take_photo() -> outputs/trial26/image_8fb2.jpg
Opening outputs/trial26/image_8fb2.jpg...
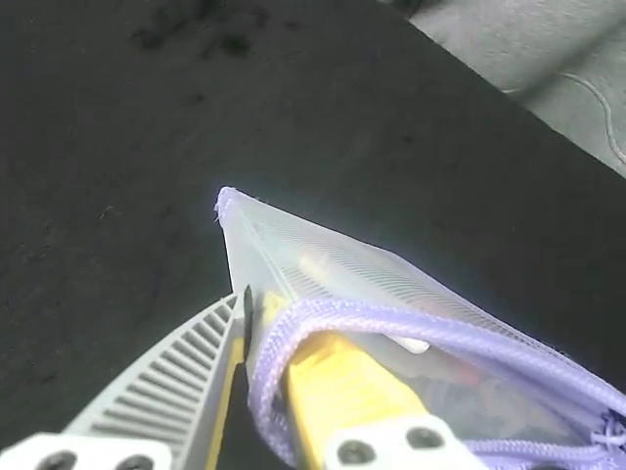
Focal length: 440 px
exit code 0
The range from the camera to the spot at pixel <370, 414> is 85 mm.
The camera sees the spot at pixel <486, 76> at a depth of 484 mm.
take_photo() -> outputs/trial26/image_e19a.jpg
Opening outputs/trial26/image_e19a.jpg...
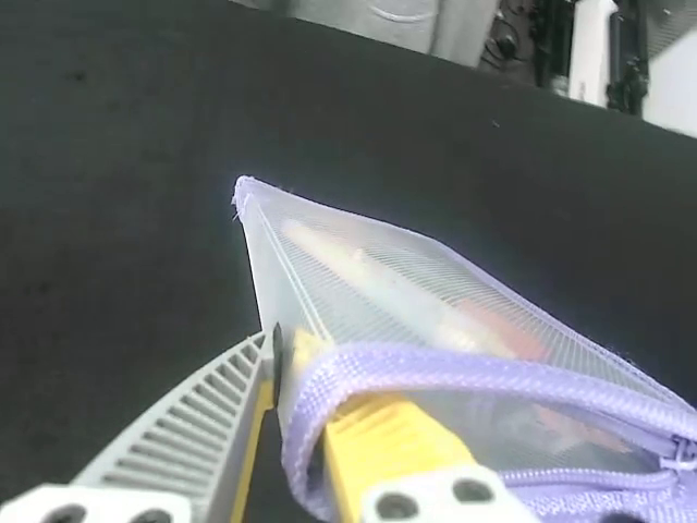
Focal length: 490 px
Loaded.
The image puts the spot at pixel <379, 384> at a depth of 101 mm.
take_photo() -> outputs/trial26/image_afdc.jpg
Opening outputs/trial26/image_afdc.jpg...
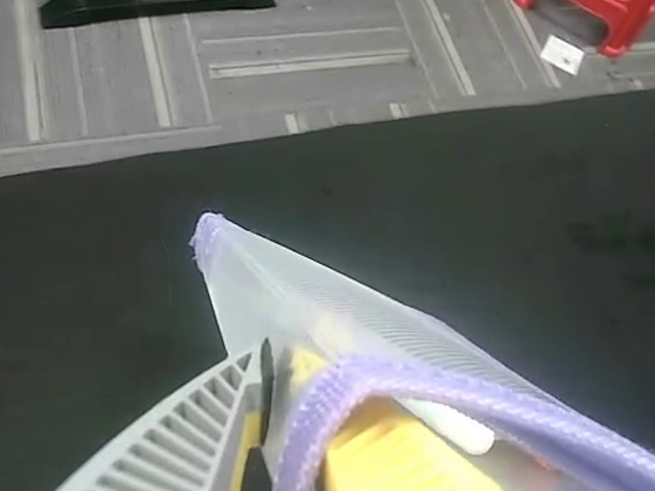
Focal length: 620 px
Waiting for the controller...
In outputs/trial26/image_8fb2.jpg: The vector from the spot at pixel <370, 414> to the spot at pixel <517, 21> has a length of 476 mm.
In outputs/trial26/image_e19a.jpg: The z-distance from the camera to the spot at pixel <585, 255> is 351 mm.
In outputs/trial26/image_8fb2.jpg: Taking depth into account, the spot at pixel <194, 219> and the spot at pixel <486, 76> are 367 mm apart.
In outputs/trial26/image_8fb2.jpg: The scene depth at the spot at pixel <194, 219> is 297 mm.
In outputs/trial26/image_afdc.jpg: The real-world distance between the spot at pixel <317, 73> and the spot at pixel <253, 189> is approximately 854 mm.
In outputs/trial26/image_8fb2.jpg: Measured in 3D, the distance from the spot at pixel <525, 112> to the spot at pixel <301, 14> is 187 mm.
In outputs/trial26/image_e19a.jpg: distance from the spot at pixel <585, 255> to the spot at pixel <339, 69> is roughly 218 mm
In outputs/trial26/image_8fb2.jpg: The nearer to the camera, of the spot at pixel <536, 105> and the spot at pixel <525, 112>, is the spot at pixel <525, 112>.
